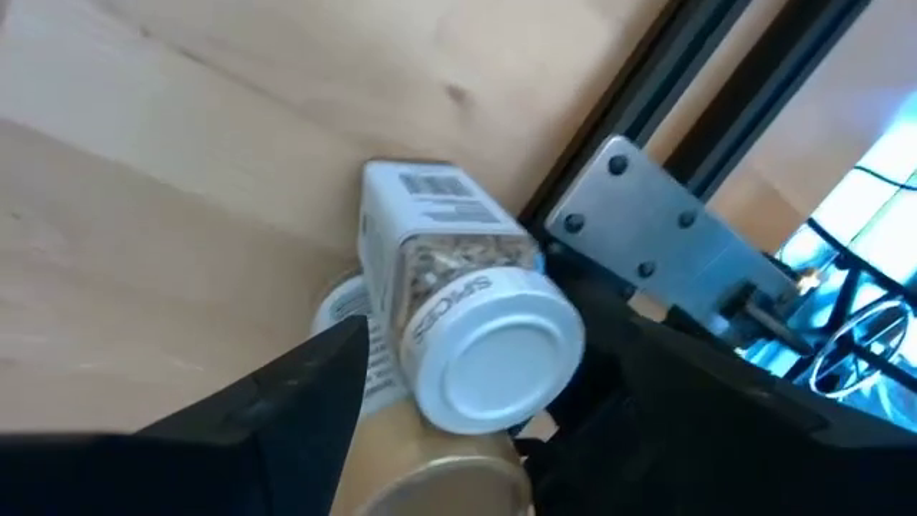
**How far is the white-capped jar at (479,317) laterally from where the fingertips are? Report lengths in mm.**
left by 6

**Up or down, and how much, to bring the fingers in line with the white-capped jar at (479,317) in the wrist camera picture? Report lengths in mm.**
up by 3

